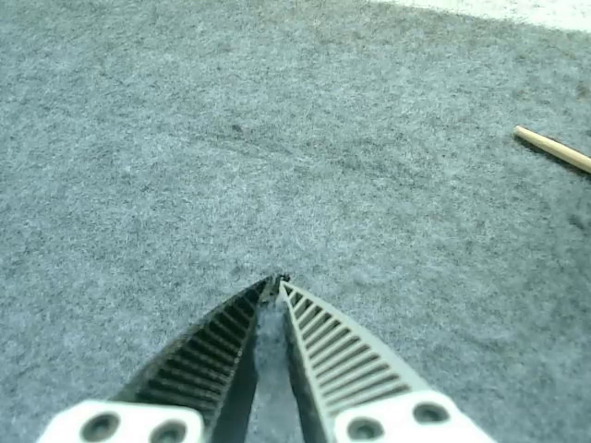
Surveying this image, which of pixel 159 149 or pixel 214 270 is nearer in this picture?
pixel 214 270

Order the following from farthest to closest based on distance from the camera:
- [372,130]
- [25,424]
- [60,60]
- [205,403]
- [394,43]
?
[60,60] → [394,43] → [372,130] → [25,424] → [205,403]

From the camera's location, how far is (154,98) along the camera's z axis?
0.789ft

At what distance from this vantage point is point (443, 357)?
0.157 metres

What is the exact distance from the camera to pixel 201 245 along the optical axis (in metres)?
0.191

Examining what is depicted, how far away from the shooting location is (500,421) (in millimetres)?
145

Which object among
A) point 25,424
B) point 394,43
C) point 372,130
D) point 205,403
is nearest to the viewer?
point 205,403

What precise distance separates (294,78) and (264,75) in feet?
0.058

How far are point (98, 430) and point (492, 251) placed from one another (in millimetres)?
157

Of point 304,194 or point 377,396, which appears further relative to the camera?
point 304,194

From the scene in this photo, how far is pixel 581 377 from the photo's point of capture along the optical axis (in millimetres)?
148

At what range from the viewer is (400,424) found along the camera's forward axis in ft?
0.227

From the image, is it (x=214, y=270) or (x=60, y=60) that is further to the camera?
(x=60, y=60)

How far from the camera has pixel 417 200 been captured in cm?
18.9

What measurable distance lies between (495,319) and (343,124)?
116 mm

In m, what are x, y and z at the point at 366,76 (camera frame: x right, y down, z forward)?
(0.039, -0.081, 0.229)

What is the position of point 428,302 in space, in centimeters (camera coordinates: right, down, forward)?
(5.4, 3.2, 16.7)

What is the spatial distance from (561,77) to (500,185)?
3.03 inches

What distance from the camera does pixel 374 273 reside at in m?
0.175

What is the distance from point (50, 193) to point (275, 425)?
0.162 metres

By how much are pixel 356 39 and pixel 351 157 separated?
8.5 centimetres

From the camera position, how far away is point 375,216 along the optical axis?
18.8 cm

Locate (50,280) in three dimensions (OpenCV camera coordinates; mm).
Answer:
(-112, 26, 192)
